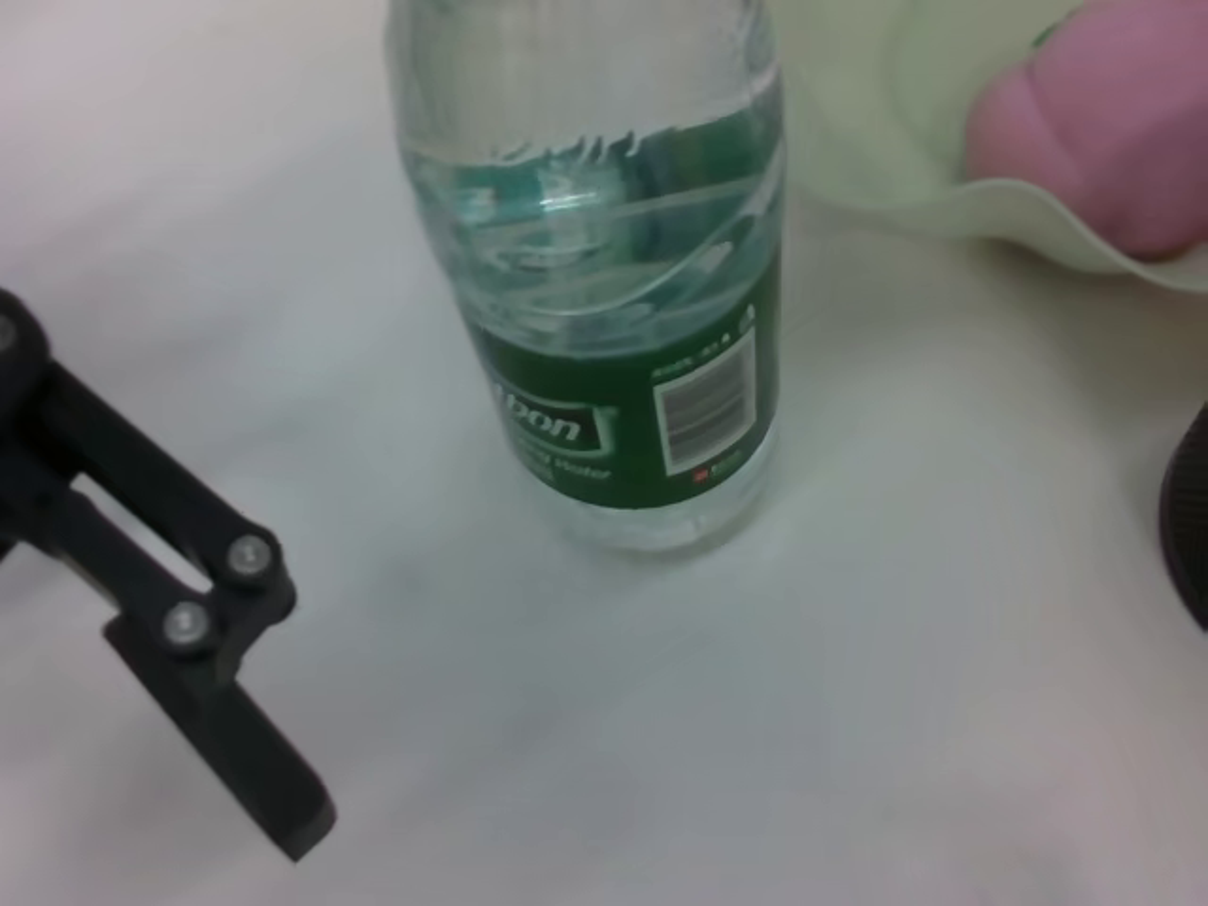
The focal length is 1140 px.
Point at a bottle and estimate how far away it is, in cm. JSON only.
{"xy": [593, 142], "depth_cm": 15.9}
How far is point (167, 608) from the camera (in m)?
0.137
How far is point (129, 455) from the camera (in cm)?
14.6
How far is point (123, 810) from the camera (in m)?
0.238
